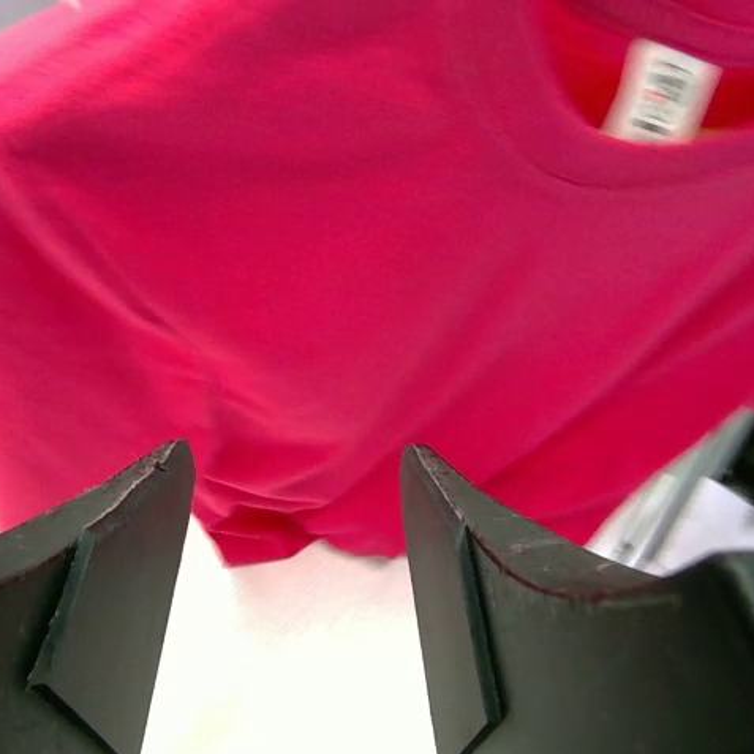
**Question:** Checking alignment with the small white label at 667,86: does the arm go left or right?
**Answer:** Right.

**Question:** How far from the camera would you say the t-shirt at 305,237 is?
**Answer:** 19.0 cm.

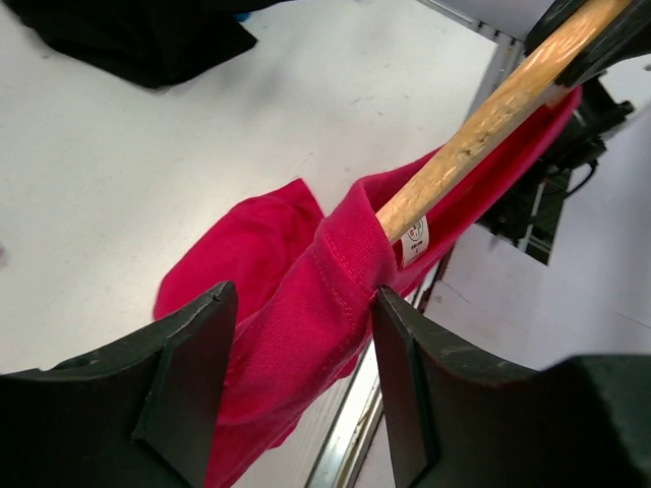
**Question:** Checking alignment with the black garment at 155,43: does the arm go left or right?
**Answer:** Left.

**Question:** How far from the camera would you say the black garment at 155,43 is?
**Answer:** 44.0 cm.

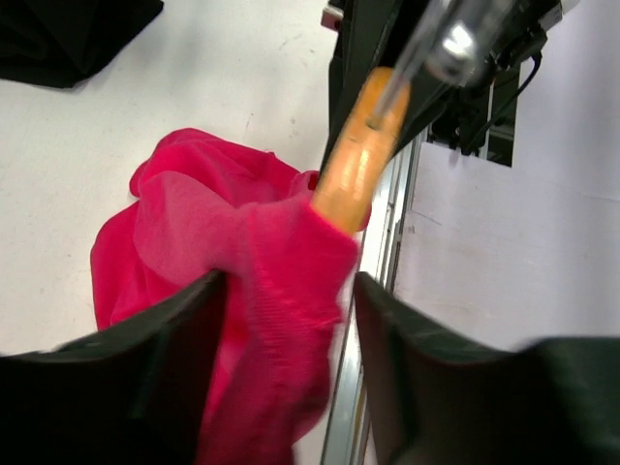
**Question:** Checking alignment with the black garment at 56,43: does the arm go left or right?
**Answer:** Left.

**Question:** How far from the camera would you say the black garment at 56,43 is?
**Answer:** 38.5 cm.

